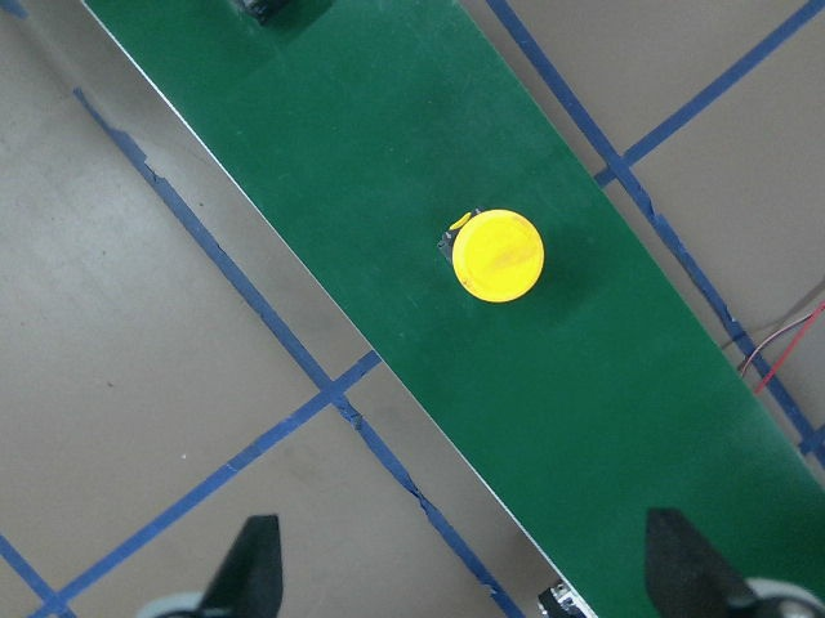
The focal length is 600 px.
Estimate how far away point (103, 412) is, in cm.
39.8
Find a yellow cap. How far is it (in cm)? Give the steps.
Location: (496, 250)
Endpoints: (498, 210), (498, 301)
Size in the image = 301 - 210 = 91 px
Real size ≈ 4.2 cm
Distance from the camera = focal length × real size / size in the image = 600 × 4.2 / 91 = 27.7 cm
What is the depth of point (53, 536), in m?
0.405
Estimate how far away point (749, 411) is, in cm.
33.9
